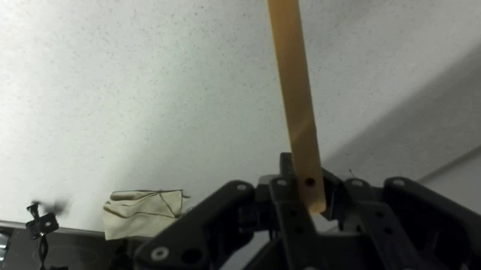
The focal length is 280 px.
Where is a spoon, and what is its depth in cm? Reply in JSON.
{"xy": [296, 94], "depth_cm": 11.5}
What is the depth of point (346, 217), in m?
0.10
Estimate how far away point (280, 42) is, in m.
0.11
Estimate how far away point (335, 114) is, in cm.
43.8
